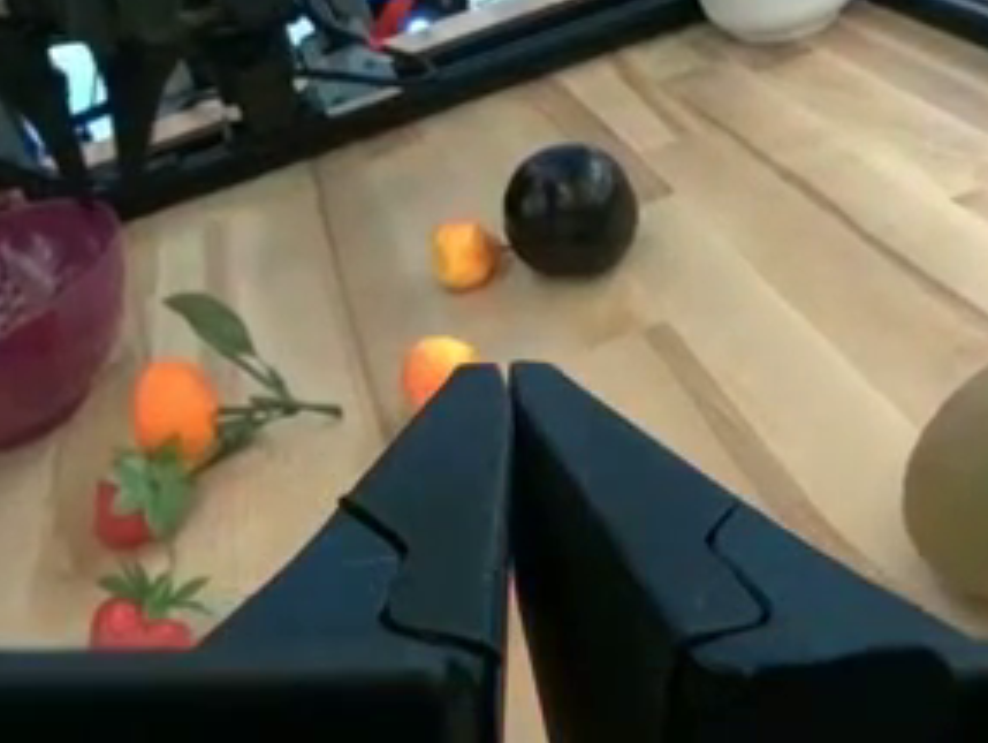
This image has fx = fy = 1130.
To fit around the strawberry at (143, 495), the fingers should spread 35 mm.
